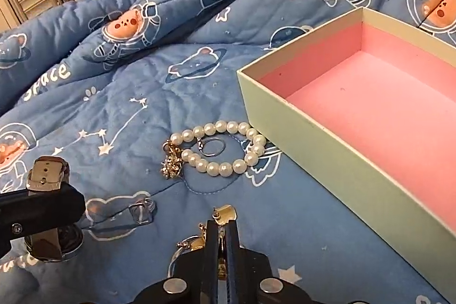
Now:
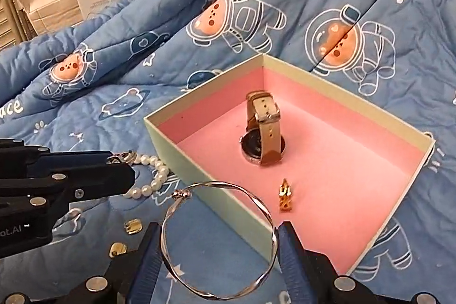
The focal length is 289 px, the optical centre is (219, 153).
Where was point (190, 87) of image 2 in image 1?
[275, 45]
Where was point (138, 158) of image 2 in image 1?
[223, 126]
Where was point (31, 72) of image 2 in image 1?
[79, 33]
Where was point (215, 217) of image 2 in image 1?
[333, 202]
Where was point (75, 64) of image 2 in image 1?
[134, 21]
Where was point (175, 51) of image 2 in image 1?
[256, 4]
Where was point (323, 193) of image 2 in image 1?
[450, 173]
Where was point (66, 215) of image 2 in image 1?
[129, 199]
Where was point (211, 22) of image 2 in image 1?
out of view
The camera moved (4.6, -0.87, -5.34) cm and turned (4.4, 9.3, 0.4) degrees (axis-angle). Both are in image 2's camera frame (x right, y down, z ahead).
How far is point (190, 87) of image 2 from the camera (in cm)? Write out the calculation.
Same point in image 1: (275, 45)
Lens distortion: too large to triangulate
Estimated depth ≈ 35.9 cm
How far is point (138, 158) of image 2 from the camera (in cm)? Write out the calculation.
Same point in image 1: (223, 126)
Lens distortion: small
Without the rotation = (223, 126) rotated by (-4.4, -9.3, -0.4) degrees = (176, 148)
Disparity in x = 176 - 138 = 38 px
Pixels from centre = 176 - 219 = -43 px
Depth = (focal length × move right - pixels from centre × move ahead) / disparity = (289 × 4.6 - (-43) × (-5.34)) / 38 = (1329.4 - 229.62) / 38 = 1099.78 / 38 = 28.9 cm
